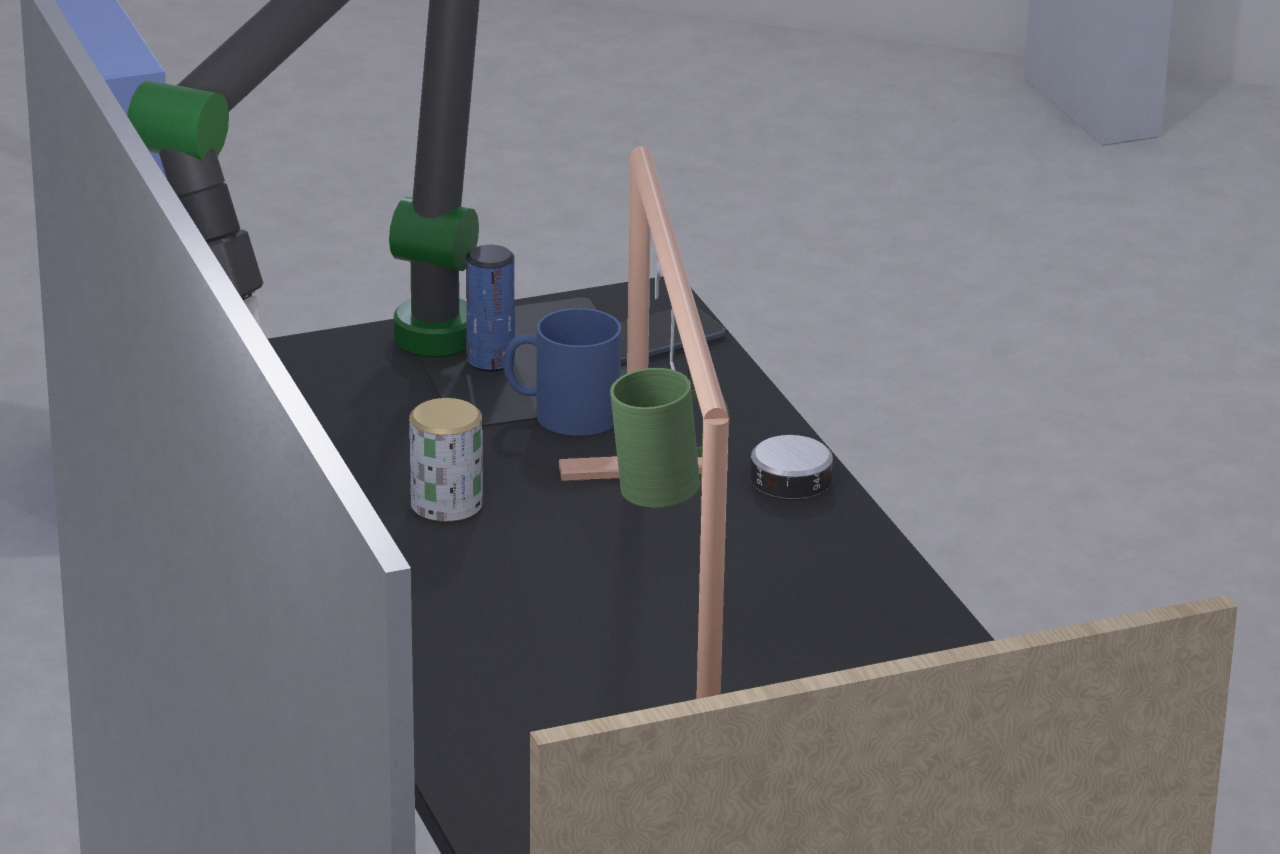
I need to know which of the can at (489, 306) and the mug at (656, 437) is farther from the camera. Answer in a sentence. -> The can, it's more distant.
the depth at the surface at (389, 440)? Tell me briefly. -> 3.99 metres.
From this vantage point, how far off is the surface at (265, 28)? Tell me briefly. -> Around 3.77 metres.
Are the camera and the surface at (801, 394) separated by more than 10 metres? -> no
Which one is less deep in the scene, the surface at (1052, 745) or the surface at (1270, 503)? Answer in a sentence. -> The nearer one is the surface at (1052, 745).
What's the straight distance from the can at (489, 306) over to the surface at (801, 394)? Answer in a sentence. -> The distance is about 1.87 metres.
Of the surface at (988, 362) and the surface at (718, 581), which is a longer way from the camera? Tell me briefly. -> the surface at (988, 362)
Find the real distance, not the image one, between the mug at (656, 437) and the surface at (389, 440). Tell me briefly. -> About 0.62 metres.
